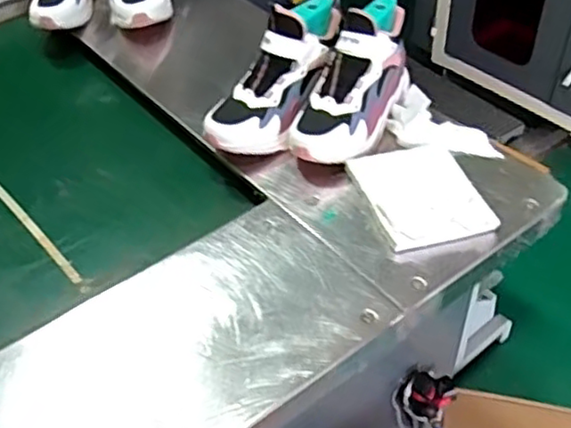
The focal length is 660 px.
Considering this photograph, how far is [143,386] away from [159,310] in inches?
3.46

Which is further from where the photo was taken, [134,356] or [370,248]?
[370,248]

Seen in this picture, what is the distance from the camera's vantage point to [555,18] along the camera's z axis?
1847 mm

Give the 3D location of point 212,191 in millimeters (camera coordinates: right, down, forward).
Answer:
(-95, -29, 867)

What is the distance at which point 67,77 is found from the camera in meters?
1.241

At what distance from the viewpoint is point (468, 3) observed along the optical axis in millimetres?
2083

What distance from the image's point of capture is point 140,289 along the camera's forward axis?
738 mm

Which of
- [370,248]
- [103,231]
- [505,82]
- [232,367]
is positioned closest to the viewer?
[232,367]

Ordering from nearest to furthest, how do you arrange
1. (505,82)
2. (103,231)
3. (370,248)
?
(370,248) → (103,231) → (505,82)

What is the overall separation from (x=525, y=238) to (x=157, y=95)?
1.391 metres

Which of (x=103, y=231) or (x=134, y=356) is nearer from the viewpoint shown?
(x=134, y=356)

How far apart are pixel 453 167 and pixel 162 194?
37.7cm

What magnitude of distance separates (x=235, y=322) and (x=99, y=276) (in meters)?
0.199

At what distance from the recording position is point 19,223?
2.826ft

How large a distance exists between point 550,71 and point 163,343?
1610 millimetres

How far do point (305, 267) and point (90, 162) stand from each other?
693mm

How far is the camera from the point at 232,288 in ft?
2.397

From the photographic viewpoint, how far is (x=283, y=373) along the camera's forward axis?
658 millimetres

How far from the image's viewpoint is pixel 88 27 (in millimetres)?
1176

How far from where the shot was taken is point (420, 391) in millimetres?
1049

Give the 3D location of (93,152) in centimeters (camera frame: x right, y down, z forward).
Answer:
(-37.3, -11.9, 128.7)

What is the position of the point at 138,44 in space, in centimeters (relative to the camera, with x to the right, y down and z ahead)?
(-25.7, -29.5, 116.6)

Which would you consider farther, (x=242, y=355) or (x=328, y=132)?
(x=328, y=132)
